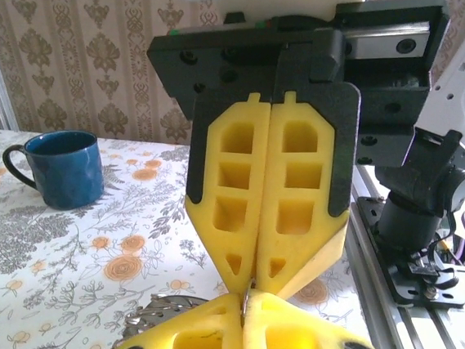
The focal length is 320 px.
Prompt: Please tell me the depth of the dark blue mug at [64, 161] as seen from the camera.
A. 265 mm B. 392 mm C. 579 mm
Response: B

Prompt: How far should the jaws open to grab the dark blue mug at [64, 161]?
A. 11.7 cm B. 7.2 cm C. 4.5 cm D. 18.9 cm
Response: A

